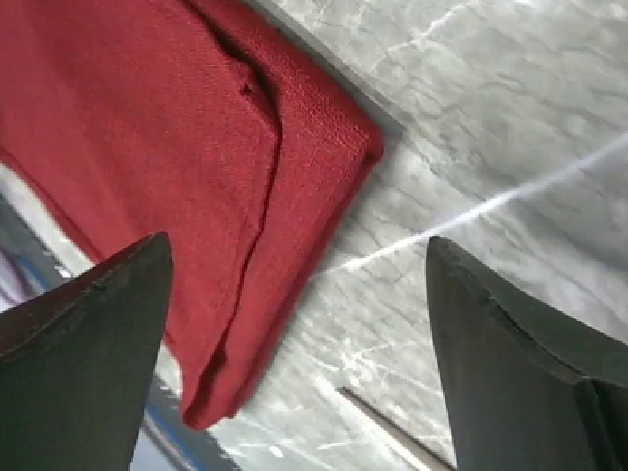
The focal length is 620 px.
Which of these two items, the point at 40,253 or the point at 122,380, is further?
the point at 40,253

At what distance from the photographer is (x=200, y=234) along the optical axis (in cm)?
27.1

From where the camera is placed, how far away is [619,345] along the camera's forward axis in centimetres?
8.6

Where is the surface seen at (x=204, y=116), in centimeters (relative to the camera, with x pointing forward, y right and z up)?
(22.2, -3.9, 4.3)

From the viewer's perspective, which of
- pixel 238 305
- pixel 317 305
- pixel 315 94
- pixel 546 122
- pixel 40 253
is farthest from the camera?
pixel 40 253

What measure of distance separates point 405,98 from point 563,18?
1.93 inches

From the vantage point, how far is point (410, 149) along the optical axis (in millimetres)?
172

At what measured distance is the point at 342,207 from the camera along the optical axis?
0.19 m

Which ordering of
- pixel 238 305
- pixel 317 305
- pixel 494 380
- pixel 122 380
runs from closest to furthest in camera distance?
pixel 494 380, pixel 122 380, pixel 317 305, pixel 238 305

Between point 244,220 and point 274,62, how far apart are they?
77 millimetres

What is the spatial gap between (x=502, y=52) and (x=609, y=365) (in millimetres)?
84

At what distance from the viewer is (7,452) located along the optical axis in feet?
0.25

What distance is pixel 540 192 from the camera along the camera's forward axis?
0.15 m

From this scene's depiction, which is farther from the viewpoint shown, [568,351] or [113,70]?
[113,70]

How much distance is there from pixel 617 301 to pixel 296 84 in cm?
10.1

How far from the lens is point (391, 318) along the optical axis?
0.723 ft

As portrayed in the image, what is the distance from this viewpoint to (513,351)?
3.32 inches

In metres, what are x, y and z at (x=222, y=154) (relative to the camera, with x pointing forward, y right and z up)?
(0.226, -0.033, 0.030)

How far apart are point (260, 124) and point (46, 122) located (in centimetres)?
19.9

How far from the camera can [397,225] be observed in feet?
0.63

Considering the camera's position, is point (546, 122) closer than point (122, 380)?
No

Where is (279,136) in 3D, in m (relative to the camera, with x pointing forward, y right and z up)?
(0.191, -0.011, 0.031)

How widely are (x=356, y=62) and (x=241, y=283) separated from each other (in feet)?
0.39
